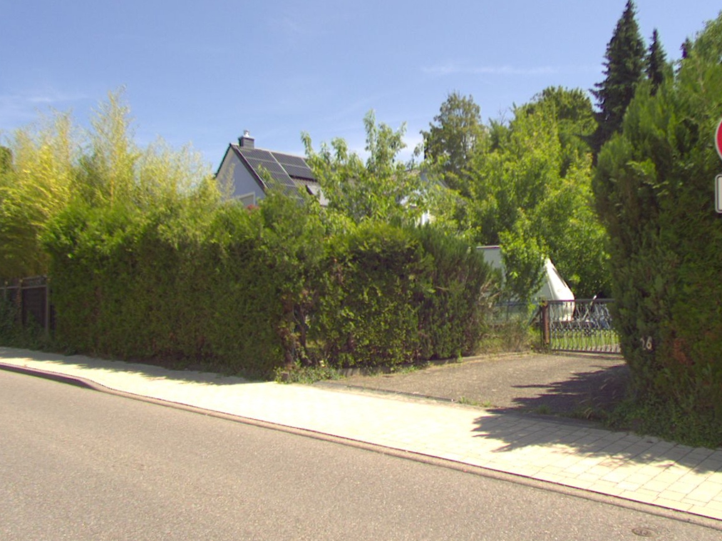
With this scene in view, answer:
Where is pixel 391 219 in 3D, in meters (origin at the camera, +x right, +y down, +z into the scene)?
(0.61, -0.98, 12.49)

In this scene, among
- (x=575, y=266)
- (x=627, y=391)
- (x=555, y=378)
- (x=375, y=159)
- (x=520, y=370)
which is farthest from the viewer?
(x=575, y=266)

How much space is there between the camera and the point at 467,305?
37.4ft

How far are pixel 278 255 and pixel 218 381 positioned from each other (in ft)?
7.58

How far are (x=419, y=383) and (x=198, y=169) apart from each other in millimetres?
12505

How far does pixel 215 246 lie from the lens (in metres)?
11.4

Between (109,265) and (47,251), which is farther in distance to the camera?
(47,251)

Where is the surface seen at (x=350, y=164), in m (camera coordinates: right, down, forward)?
(-0.23, -2.38, 14.57)

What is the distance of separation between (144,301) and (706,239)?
35.0ft

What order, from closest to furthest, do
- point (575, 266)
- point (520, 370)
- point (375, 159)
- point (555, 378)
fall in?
1. point (555, 378)
2. point (520, 370)
3. point (375, 159)
4. point (575, 266)

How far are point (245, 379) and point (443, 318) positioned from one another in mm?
3590

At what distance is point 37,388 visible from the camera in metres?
11.1

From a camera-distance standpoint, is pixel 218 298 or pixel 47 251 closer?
pixel 218 298

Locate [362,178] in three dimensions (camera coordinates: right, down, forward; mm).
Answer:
(61, -1979, 13963)

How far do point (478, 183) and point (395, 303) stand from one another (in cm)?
1323

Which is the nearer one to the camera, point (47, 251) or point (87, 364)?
point (87, 364)

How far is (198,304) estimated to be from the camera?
38.6ft

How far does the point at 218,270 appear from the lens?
440 inches

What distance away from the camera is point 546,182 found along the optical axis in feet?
69.1

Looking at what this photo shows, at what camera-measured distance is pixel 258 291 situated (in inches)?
408

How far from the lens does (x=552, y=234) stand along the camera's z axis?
19994 millimetres

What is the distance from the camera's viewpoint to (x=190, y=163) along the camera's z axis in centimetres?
1914

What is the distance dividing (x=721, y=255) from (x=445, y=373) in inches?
220
